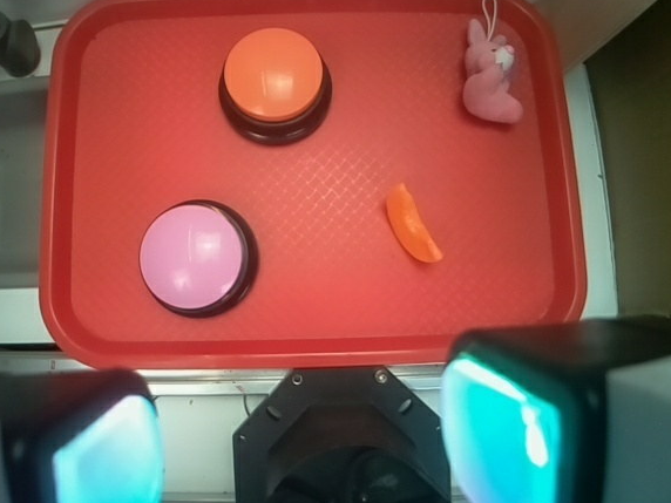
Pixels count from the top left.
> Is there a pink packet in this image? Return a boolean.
false
> what depth is the orange button at 273,76 at
0.270 metres
